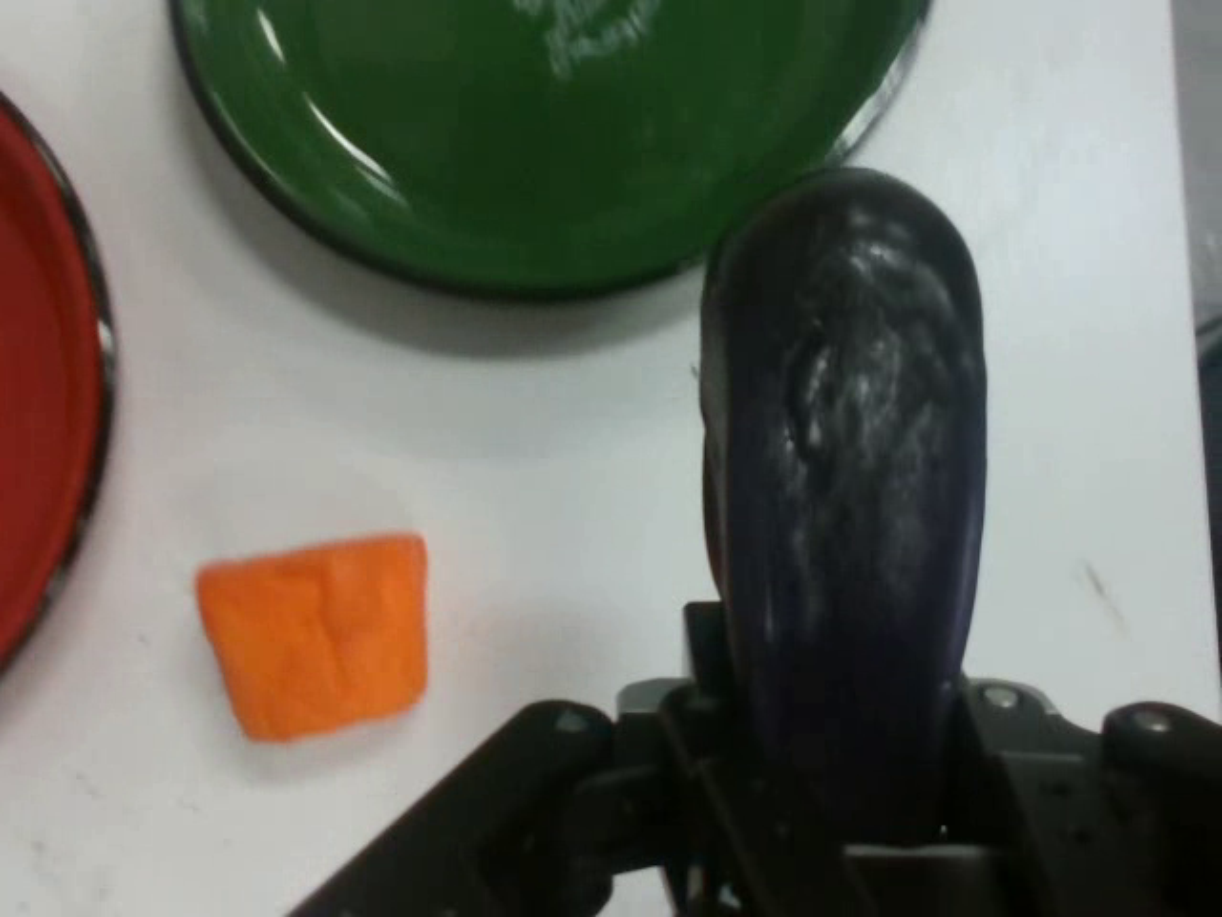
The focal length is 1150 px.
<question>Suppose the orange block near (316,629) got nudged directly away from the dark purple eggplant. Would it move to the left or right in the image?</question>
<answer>left</answer>
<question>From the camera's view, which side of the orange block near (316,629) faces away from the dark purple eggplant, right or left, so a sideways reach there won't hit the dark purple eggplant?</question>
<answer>left</answer>
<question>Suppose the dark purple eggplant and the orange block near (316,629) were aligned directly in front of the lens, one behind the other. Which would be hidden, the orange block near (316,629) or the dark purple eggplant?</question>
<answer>the orange block</answer>
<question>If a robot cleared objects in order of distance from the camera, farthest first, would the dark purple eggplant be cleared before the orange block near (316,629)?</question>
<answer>no</answer>
